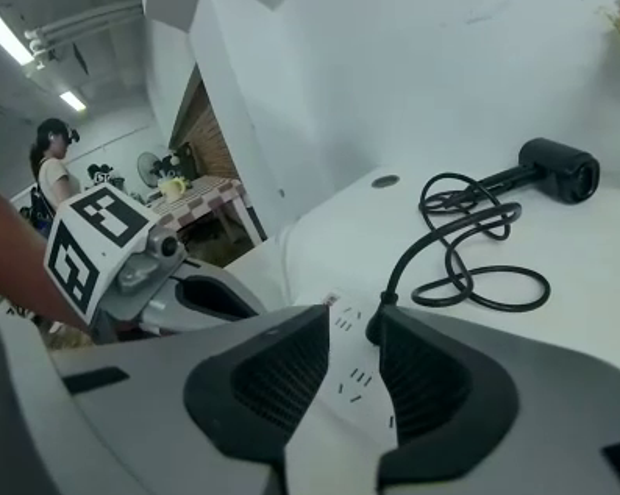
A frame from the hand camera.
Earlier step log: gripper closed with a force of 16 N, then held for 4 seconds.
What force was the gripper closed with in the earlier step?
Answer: 16 N
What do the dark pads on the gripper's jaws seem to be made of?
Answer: They look like black rubber or a similar soft plastic.
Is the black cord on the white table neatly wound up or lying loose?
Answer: It is lying loose in untidy loops.
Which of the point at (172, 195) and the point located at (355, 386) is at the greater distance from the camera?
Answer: The point at (172, 195).
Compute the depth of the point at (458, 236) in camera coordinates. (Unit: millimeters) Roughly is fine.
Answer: Around 260 mm.
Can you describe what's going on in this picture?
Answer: Gripper jaws with black ribbed pads are in the foreground, close to a plug on a white strip of sockets, with a black hair dryer and its cord on a white table. Another gripper device with black-and-white square markers is at the left, near someone's arm. Farther back, a person wearing something dark over their face stands near a table with a checkered cloth.
